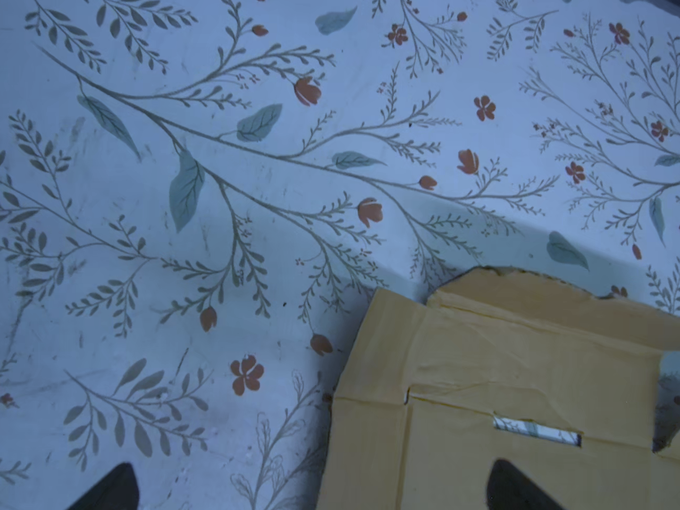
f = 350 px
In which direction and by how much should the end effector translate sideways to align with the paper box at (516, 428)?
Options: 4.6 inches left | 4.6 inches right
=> 4.6 inches right
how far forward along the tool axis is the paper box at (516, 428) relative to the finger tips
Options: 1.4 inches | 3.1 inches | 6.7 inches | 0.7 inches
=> 3.1 inches
